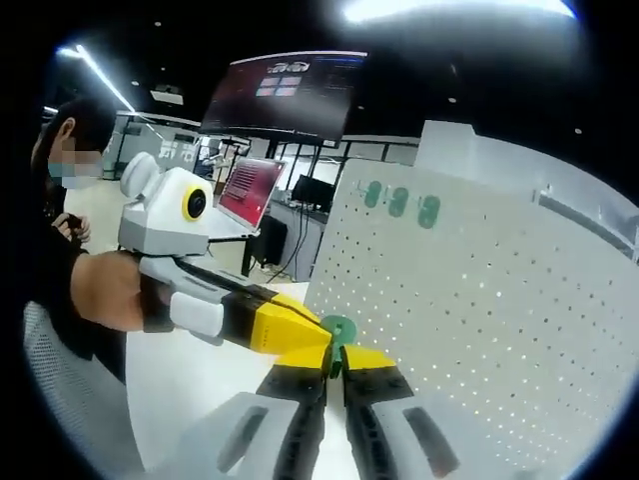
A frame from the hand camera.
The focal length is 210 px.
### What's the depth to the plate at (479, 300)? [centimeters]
20 cm

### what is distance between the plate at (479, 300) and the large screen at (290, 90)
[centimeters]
70 cm

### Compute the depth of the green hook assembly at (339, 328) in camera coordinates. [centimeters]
13 cm

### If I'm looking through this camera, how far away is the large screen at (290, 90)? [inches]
20 in

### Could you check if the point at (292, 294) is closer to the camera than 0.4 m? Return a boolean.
false

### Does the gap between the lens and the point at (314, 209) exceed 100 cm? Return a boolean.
true

